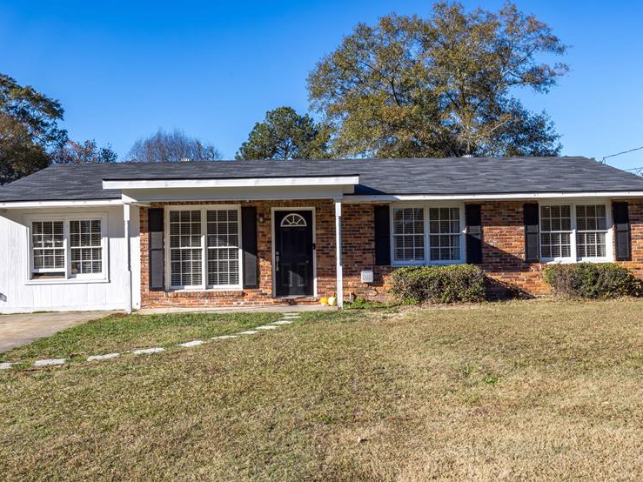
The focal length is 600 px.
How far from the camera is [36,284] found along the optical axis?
1355cm

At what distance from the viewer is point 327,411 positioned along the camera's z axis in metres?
4.82

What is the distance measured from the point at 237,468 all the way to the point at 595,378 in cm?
356

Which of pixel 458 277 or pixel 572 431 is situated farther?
pixel 458 277

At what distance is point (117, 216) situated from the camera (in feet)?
44.4

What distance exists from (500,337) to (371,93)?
2210 centimetres

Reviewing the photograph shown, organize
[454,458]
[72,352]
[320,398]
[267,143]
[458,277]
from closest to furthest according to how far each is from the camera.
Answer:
[454,458] → [320,398] → [72,352] → [458,277] → [267,143]

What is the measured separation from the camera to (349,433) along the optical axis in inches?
169

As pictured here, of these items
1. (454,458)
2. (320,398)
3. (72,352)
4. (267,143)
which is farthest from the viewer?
(267,143)

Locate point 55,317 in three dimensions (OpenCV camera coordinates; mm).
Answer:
(-5398, 1562, 12351)

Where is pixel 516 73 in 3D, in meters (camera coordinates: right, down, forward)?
(9.16, -7.87, 28.22)

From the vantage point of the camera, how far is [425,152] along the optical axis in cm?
2732

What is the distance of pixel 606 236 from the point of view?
1371cm

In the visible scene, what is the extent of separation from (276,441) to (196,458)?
561 millimetres

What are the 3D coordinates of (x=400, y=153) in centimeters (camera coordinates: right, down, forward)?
(354, -390, 2690)

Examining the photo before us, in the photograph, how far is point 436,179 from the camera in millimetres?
14362

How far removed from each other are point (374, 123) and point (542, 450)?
23.2 meters

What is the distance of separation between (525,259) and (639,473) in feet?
34.3

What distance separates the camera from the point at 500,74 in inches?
1099

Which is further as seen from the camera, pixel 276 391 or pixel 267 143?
pixel 267 143

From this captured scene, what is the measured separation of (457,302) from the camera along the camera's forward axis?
41.2 feet

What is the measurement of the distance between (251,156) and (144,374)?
36793mm
